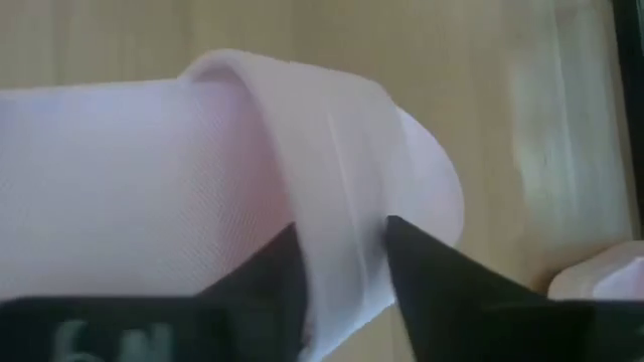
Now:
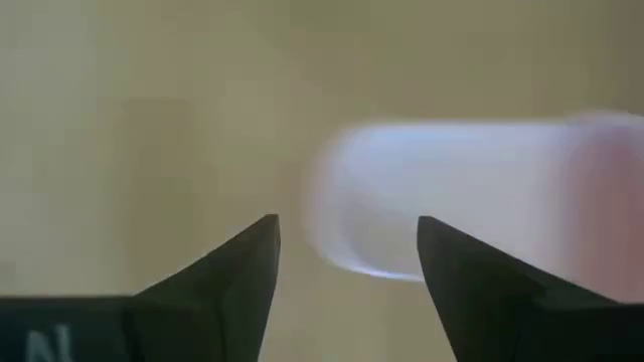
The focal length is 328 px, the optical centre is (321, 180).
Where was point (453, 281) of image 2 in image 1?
on the gripper
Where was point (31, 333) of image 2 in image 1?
on the gripper
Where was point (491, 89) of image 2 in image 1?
[475, 138]
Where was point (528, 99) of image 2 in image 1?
[496, 148]
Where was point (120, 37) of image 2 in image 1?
[121, 37]
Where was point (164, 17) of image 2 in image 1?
[185, 22]
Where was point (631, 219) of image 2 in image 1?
[554, 243]
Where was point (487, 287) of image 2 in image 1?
on the gripper
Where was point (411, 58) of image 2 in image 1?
[422, 105]
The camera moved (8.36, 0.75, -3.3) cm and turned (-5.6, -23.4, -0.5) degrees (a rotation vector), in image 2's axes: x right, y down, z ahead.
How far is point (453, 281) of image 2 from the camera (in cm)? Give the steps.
In image 1: it moves with the camera, so can't triangulate
Depth ≈ 8.3 cm
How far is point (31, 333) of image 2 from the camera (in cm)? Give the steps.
In image 1: it moves with the camera, so can't triangulate
Depth ≈ 3.2 cm
